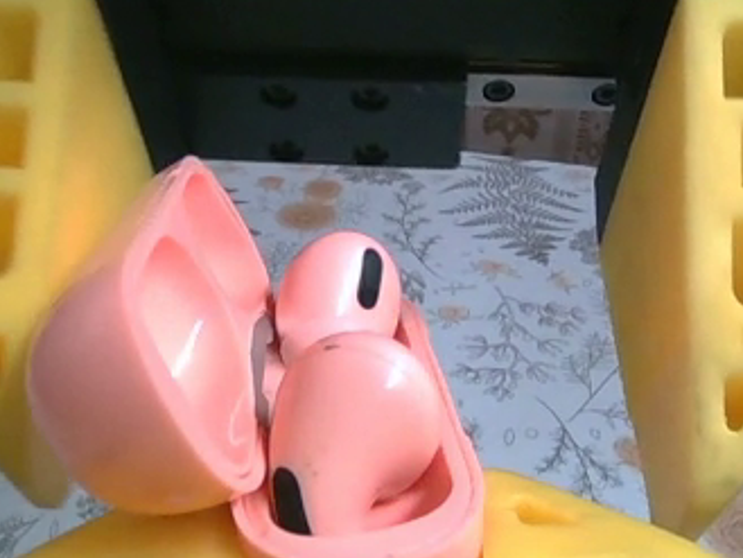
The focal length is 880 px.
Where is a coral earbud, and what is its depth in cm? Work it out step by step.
Pixel: (355, 428)
Endpoints: (272, 433), (441, 433)
Span in the image = 441 - 272 = 169 px
Real span ≈ 1.4 cm
Depth = focal length · real span / span in the image = 880 · 1.4 / 169 = 7.3 cm
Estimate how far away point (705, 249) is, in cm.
9.4
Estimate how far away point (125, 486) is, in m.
0.067
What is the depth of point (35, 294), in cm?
9.7
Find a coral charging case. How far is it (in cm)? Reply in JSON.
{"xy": [150, 394], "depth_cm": 6.2}
